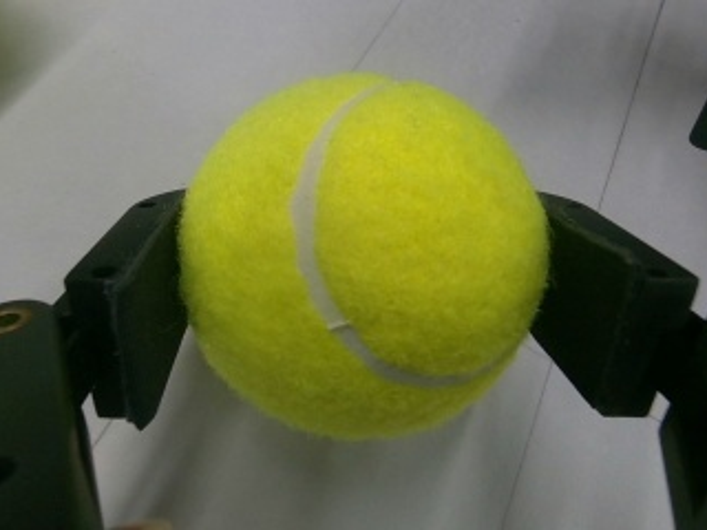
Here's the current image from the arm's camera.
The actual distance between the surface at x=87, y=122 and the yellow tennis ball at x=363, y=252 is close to 11.1 cm.
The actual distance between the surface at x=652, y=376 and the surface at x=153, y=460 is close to 10.1 cm.
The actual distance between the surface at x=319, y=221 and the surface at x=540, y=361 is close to 9.6 cm.
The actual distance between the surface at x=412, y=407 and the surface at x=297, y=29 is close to 14.1 cm.
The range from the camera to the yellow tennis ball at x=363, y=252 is 6.5 cm.
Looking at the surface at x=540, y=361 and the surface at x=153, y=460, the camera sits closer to the surface at x=153, y=460.
